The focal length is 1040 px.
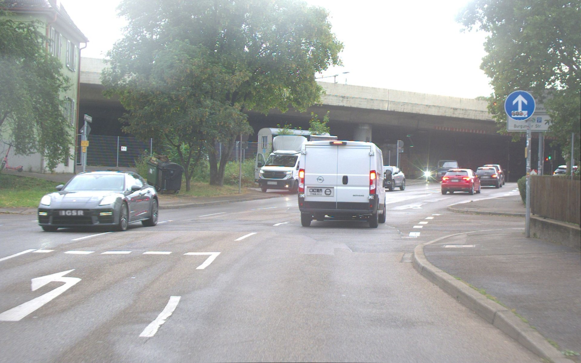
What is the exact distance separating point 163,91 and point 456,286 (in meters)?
36.0

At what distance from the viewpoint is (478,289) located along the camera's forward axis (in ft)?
40.6

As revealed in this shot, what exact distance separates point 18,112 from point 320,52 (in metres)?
19.3

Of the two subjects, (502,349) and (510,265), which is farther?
(510,265)

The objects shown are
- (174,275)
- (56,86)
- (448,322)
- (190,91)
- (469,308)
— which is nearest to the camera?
(448,322)

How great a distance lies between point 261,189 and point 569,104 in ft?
75.0

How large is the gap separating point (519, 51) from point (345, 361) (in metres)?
33.9

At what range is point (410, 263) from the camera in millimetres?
17412

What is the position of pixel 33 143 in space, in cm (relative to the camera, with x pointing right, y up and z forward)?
(-984, 130, 4007)

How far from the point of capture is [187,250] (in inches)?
753

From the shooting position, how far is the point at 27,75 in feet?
129

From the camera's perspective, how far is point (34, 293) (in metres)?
12.8

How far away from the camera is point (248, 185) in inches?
2275

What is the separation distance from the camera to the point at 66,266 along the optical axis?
53.0 ft

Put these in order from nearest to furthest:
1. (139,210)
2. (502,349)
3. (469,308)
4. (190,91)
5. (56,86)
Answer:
(502,349) < (469,308) < (139,210) < (56,86) < (190,91)

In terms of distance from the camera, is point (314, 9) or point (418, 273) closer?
point (418, 273)

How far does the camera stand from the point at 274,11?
50.9 metres

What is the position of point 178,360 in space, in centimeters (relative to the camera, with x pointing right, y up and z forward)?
(-90, -148, 846)

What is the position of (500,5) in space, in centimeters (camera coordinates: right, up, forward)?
(823, 667, 4033)

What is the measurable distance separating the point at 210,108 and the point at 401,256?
29.9 meters

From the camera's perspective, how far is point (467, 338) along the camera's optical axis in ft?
31.6

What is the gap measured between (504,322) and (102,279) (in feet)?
21.4

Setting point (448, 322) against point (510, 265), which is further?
point (510, 265)
